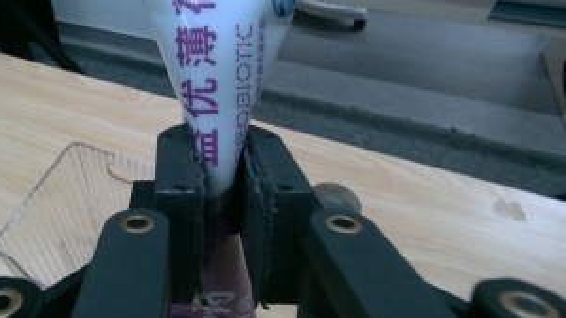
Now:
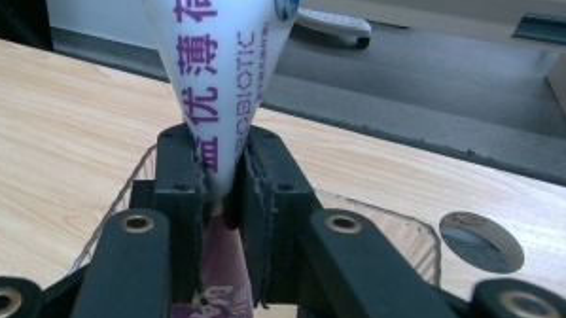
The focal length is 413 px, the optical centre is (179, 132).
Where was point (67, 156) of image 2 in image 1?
[47, 147]
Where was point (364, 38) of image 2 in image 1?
[360, 21]
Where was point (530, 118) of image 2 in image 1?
[519, 94]
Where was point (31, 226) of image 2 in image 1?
[18, 197]
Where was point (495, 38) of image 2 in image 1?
[474, 21]
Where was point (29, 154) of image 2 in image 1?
[20, 146]
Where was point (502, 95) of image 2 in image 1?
[494, 72]
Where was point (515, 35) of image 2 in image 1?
[491, 17]
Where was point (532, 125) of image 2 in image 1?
[519, 102]
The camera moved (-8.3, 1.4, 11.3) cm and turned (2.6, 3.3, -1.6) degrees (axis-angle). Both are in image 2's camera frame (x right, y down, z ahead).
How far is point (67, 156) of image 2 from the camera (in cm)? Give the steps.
Match in image 1: (47, 147)
Lens distortion: small
With the camera's turn undone = (47, 147) rotated by (-2.6, -3.3, 1.6) degrees = (19, 162)
Disparity in x = 19 - 67 = -48 px
Pixels from centre = 19 - 179 = -160 px
Depth = (focal length * move right - pixels from centre * move ahead) / disparity = (413 * (-8.3) - (-160) * 11.3) / (-48) = (-3427.9 - (-1808)) / (-48) = -1619.9 / (-48) = 33.7 cm
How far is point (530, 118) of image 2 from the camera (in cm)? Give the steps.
Match in image 1: (519, 94)
Lens distortion: small
With the camera's turn undone = (519, 94) rotated by (-2.6, -3.3, 1.6) degrees = (481, 123)
Disparity in x = 481 - 530 = -49 px
Pixels from centre = 481 - 179 = 302 px
Depth = (focal length * move right - pixels from centre * move ahead) / disparity = (413 * (-8.3) - 302 * 11.3) / (-49) = (-3427.9 - 3412.6) / (-49) = -6840.5 / (-49) = 139.6 cm
